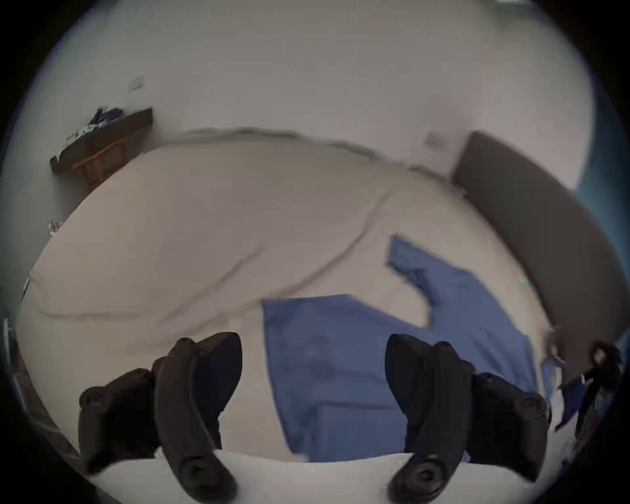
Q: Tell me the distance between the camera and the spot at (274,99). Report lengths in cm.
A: 83.7 centimeters
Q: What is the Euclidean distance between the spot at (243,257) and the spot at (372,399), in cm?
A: 29.7 centimeters
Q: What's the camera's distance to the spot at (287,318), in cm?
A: 24.9 centimeters
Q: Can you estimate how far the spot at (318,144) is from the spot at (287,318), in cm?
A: 96.4 centimeters
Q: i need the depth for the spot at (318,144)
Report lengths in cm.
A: 92.2 centimeters
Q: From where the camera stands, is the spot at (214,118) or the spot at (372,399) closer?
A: the spot at (372,399)
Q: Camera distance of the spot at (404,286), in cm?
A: 32.9 centimeters
